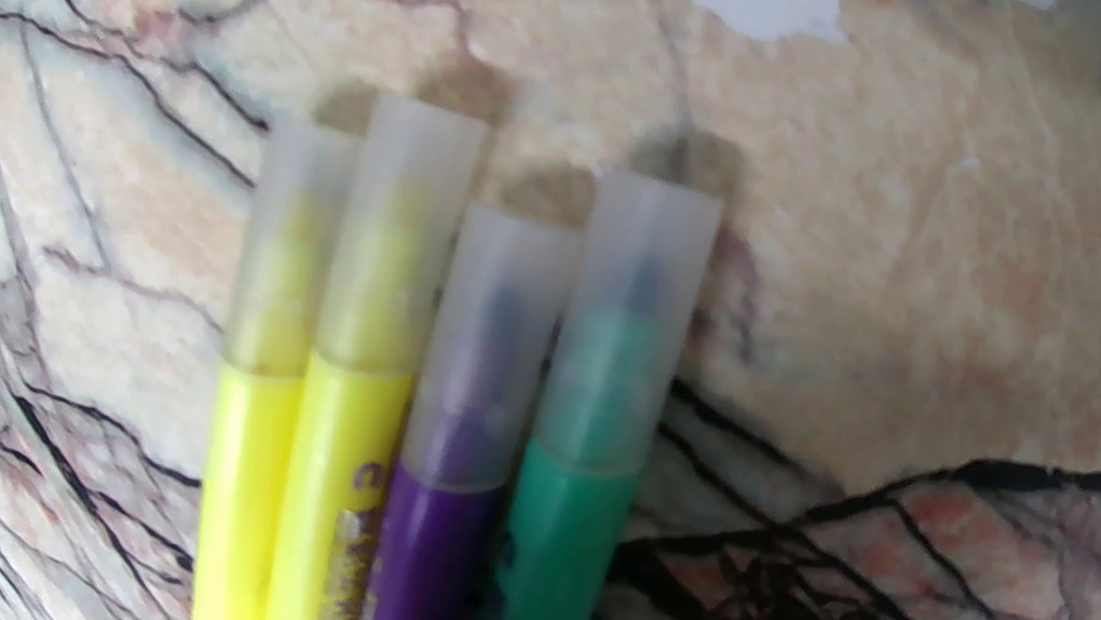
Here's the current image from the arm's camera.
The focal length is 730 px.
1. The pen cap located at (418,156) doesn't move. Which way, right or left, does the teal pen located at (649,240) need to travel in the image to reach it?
Left
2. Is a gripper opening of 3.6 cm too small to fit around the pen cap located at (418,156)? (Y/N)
N
